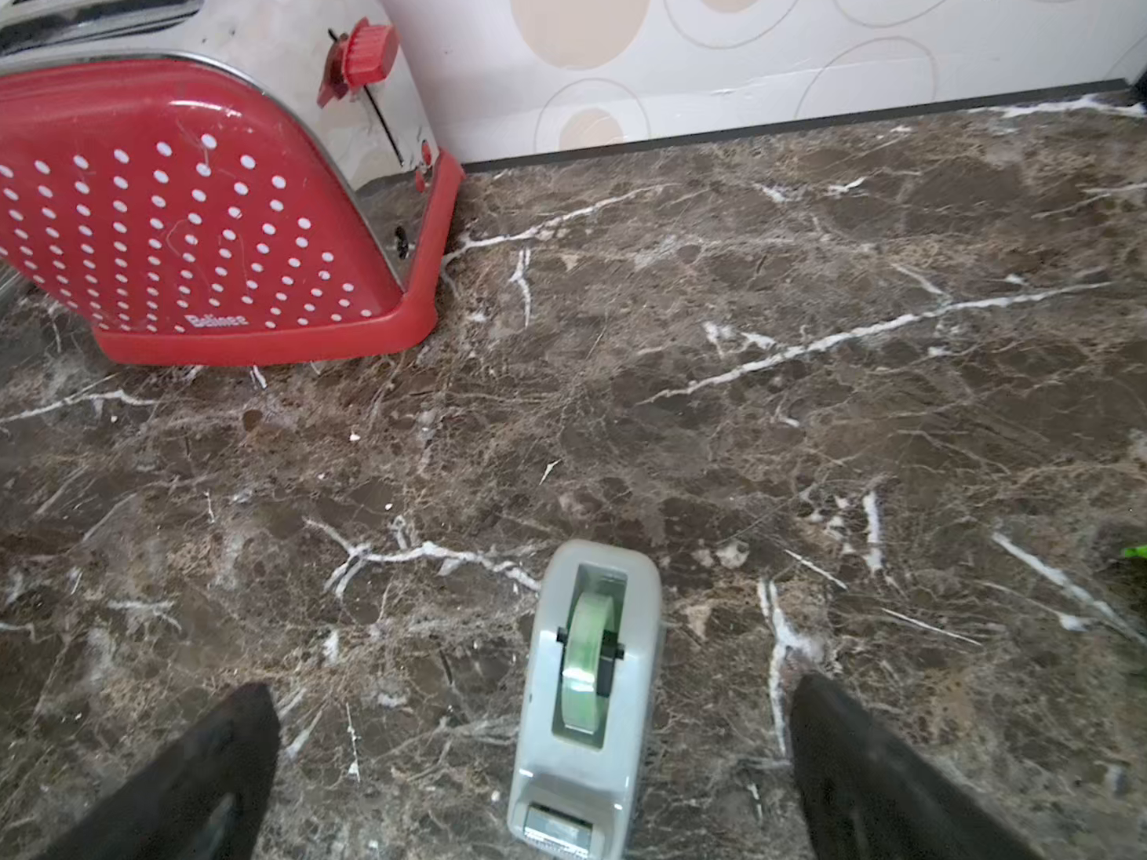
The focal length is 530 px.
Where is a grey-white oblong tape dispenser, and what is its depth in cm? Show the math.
Location: (595, 639)
Opposite edges: (524, 693), (649, 714)
Apparent span = sqrt((649 - 524)^2 + (714 - 693)^2) = 127 px
Actual span: about 5.3 cm
Depth = focal length * actual span / apparent span = 530 * 5.3 / 127 = 22.1 cm
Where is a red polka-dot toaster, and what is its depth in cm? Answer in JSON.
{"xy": [171, 133], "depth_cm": 24.5}
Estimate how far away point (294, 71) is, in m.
0.26
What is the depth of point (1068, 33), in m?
0.38
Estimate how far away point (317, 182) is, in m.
0.27
